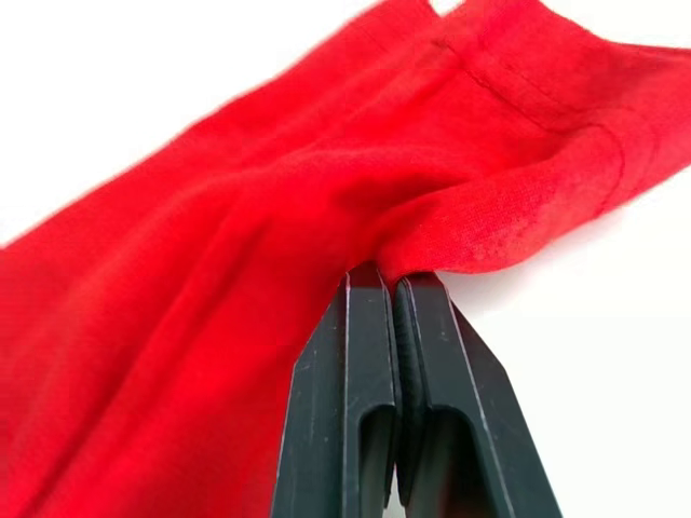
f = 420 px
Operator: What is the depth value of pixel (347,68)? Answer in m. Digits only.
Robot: 0.127
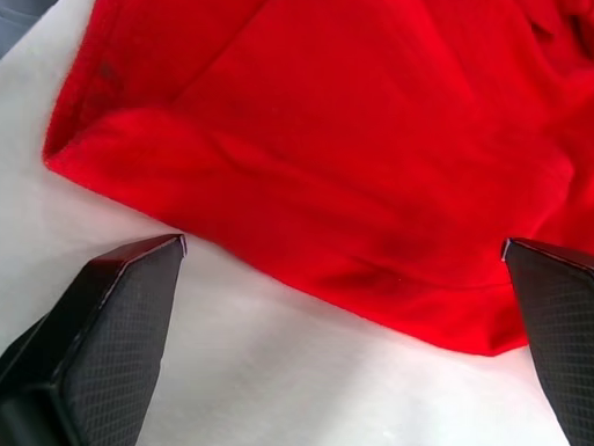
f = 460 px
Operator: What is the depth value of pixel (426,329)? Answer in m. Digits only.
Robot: 0.128
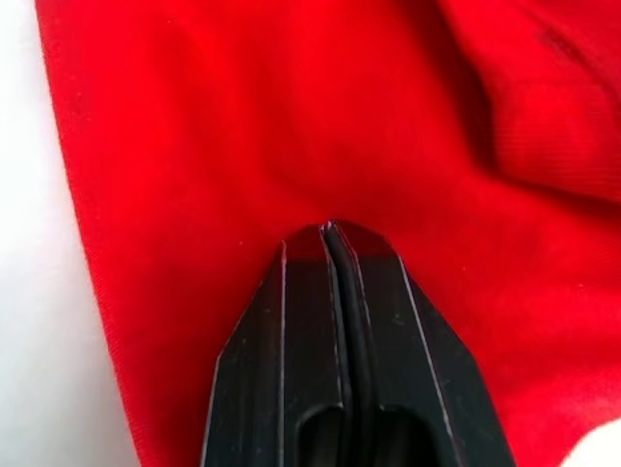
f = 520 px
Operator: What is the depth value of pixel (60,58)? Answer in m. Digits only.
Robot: 0.107
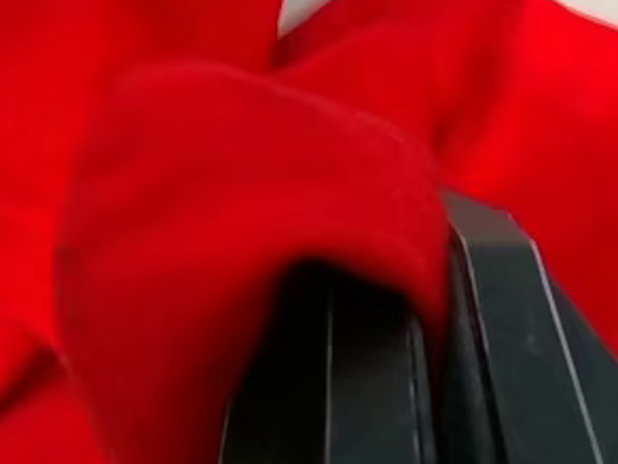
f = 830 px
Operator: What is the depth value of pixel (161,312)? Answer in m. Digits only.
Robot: 0.066
